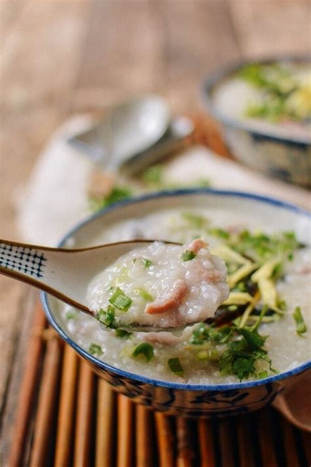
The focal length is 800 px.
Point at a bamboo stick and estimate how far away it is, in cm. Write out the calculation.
Location: (27, 388)
Opposite edges: (14, 466), (40, 304)
Size in pixels = sqrt((40 - 14)**2 + (466 - 304)**2) = 164 px
True size ~ 8.5 cm
Distance from the camera = focal length * true size / size in pixels = 800 * 8.5 / 164 = 41.5 cm
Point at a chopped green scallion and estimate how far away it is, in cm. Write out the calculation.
Location: (299, 321)
Opposite edges: (296, 306), (301, 334)
Size in pixels = sqrt((301 - 296)**2 + (334 - 306)**2) = 28 px
True size ~ 1.3 cm
Distance from the camera = focal length * true size / size in pixels = 800 * 1.3 / 28 = 37.1 cm
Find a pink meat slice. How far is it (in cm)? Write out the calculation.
Location: (170, 300)
Opposite edges: (149, 314), (186, 286)
Size in pixels = sqrt((186 - 149)**2 + (314 - 286)**2) = 46 px
True size ~ 2.0 cm
Distance from the camera = focal length * true size / size in pixels = 800 * 2.0 / 46 = 34.8 cm
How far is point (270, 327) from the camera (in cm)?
38.3
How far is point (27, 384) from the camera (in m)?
0.417
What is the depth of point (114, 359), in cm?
37.1
